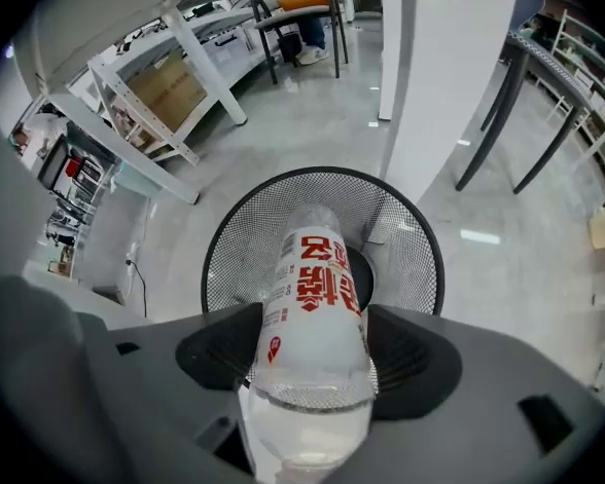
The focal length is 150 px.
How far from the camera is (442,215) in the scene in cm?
32.6

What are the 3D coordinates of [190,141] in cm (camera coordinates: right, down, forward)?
(-81.4, -70.5, 85.4)

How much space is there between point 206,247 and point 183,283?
0.177m

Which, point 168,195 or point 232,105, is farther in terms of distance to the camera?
point 168,195

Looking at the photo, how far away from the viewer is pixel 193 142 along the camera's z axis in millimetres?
830

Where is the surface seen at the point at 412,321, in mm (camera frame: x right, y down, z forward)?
(46, 35, 54)

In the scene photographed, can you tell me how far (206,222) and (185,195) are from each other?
0.169m

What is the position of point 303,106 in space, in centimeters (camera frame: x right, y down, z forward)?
(-0.5, -67.3, 61.3)

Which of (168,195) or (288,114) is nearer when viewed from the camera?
(288,114)

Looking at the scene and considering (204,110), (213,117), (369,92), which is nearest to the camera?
(369,92)

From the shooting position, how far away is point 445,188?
0.340m

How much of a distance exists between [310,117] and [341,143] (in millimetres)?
242

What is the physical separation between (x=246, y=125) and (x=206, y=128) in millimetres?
435

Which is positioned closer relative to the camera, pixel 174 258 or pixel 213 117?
pixel 174 258

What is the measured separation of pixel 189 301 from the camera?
0.489 metres

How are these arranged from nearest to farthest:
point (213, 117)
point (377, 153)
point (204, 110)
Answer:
point (377, 153) < point (204, 110) < point (213, 117)

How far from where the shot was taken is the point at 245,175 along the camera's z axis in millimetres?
569

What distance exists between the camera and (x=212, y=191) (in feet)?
1.977

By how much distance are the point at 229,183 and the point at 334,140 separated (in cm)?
44.8

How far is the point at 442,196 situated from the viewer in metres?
0.337

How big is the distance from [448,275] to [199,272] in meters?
0.759

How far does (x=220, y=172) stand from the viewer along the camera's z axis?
2.055ft

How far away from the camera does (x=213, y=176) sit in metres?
0.633
